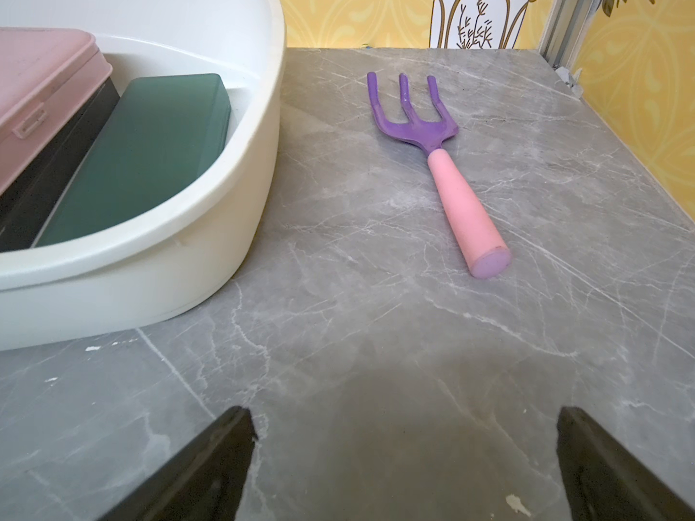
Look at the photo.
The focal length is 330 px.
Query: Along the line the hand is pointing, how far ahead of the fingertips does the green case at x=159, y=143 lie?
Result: about 6.2 in
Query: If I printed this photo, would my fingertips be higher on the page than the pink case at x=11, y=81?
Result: no
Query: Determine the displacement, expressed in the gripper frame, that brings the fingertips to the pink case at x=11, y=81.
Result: left by 9.3 in, up by 3.1 in, forward by 6.0 in
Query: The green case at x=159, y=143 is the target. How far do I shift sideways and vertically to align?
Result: left by 6.3 in, up by 1.7 in
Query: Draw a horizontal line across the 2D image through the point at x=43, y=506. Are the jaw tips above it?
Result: yes
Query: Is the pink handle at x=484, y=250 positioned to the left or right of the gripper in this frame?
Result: right
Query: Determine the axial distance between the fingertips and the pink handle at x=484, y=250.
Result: about 4.2 in
